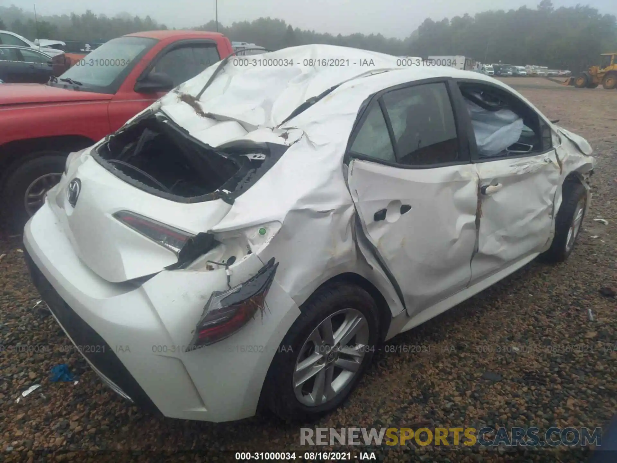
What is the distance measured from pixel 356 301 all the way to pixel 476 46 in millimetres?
32605

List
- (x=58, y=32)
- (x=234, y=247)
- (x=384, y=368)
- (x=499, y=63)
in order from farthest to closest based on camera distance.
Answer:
1. (x=499, y=63)
2. (x=58, y=32)
3. (x=384, y=368)
4. (x=234, y=247)

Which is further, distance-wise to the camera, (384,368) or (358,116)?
(384,368)

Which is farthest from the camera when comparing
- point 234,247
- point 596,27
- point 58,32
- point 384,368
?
point 596,27

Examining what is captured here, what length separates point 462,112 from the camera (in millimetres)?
2678

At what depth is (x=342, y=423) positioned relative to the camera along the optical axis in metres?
2.22

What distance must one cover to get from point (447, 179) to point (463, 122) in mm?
493

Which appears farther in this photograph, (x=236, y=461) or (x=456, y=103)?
(x=456, y=103)

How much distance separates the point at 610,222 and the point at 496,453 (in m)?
3.95

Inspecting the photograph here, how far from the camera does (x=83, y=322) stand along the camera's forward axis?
5.88ft

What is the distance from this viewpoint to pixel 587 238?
458 centimetres

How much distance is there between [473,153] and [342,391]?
5.12 ft

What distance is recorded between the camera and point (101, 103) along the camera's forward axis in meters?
3.94

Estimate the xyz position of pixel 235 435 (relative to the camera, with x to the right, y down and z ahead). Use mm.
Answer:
(-346, 967, 2102)

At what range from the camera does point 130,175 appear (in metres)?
2.32

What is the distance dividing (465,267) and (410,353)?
2.05ft

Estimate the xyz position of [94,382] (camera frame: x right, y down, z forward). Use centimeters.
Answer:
(-115, 81, 238)

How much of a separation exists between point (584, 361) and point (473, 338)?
66 cm

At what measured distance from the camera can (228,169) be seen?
229 cm

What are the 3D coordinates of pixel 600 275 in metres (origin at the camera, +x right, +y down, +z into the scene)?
(2.51, 0.38, 3.82)

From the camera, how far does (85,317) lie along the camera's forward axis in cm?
177

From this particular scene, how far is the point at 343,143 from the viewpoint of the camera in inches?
81.3

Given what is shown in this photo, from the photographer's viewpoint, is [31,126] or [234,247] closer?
[234,247]
